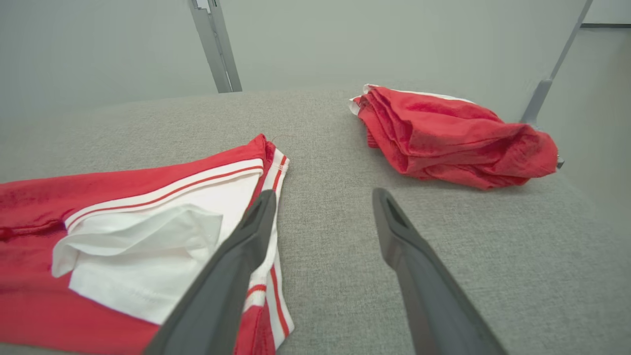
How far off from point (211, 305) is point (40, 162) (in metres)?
0.40

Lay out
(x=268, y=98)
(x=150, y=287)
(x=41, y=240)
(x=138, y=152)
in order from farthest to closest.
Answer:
1. (x=268, y=98)
2. (x=138, y=152)
3. (x=41, y=240)
4. (x=150, y=287)

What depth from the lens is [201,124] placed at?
32.6 cm

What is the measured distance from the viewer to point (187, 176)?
22.3 cm

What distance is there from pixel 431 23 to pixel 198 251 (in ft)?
2.47

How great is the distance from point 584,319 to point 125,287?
0.28 metres

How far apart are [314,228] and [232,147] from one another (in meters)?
0.15

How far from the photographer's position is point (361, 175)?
0.24 m

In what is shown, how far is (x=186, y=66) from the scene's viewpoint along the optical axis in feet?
2.27

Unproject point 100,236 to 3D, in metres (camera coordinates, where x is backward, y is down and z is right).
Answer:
(-0.147, 0.037, -0.132)

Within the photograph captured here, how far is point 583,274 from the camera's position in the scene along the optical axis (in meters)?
0.16

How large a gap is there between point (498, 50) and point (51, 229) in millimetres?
950

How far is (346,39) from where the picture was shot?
0.66 metres

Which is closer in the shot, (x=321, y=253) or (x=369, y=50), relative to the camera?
(x=321, y=253)

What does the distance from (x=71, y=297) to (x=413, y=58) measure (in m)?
0.80

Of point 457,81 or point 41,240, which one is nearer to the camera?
point 41,240

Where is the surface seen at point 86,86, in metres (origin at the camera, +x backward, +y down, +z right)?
(-0.719, -0.277, -0.696)

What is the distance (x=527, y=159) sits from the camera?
19.6 cm

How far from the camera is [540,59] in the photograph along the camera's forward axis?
2.204 feet

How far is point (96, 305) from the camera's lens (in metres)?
0.15

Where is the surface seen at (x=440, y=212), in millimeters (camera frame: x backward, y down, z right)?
(-203, 30, 105)

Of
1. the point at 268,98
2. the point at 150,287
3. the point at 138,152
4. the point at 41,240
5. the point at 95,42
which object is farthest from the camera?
the point at 95,42

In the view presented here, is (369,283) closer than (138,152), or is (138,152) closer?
(369,283)
